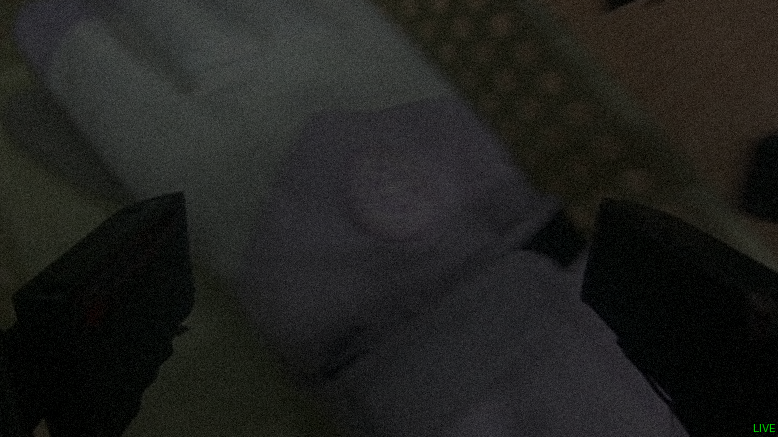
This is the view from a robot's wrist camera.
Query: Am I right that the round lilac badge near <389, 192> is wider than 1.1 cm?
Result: Yep.
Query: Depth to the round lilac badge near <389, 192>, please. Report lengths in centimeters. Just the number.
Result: 12.8
